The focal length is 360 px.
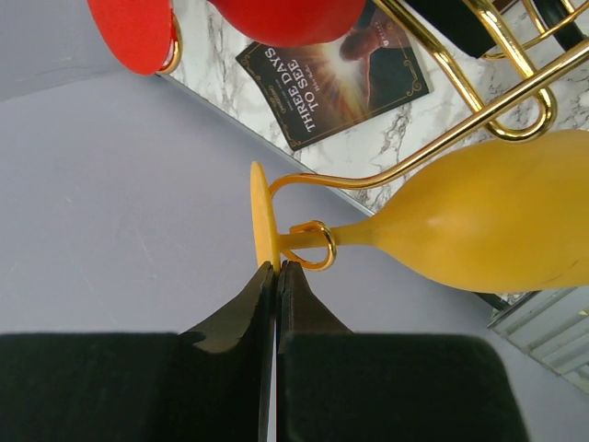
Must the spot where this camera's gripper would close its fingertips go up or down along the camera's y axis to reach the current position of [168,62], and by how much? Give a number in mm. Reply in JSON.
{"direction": "up", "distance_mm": 98}

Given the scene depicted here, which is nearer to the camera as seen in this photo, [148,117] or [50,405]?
[50,405]

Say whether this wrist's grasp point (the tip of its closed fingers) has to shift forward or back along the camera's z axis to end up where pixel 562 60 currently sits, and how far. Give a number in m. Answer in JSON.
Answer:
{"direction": "back", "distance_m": 0.067}

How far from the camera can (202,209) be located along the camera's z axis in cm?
47.9

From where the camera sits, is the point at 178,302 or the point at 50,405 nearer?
the point at 50,405

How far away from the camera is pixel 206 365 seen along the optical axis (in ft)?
0.14

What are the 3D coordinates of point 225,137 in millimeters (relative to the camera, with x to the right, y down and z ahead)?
(-120, -145, 593)

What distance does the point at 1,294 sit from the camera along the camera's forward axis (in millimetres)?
351

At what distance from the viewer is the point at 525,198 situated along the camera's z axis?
15.0cm

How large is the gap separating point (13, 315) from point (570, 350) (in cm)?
59.2

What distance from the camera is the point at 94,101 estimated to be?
587 millimetres

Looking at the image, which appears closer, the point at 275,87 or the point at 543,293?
the point at 543,293

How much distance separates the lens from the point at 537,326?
0.42 metres

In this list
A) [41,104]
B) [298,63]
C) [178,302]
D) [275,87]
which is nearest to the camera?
[178,302]

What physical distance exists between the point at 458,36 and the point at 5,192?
0.52m

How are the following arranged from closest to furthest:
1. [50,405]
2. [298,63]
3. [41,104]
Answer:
1. [50,405]
2. [298,63]
3. [41,104]

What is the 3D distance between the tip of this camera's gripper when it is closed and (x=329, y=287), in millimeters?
300

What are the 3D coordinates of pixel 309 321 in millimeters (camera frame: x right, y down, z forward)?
(3, 23, 85)

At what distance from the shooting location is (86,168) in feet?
1.59

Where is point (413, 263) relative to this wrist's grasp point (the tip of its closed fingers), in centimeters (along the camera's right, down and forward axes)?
(6.4, 0.0, 2.7)

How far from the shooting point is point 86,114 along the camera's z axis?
0.56m

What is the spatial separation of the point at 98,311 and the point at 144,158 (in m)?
0.24

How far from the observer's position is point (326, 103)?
43.6 cm

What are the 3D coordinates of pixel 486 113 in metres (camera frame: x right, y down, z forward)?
(0.051, -0.031, 0.097)

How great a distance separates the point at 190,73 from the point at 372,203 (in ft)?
1.17

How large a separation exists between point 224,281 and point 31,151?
33.1 cm

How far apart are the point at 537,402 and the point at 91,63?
2.704ft
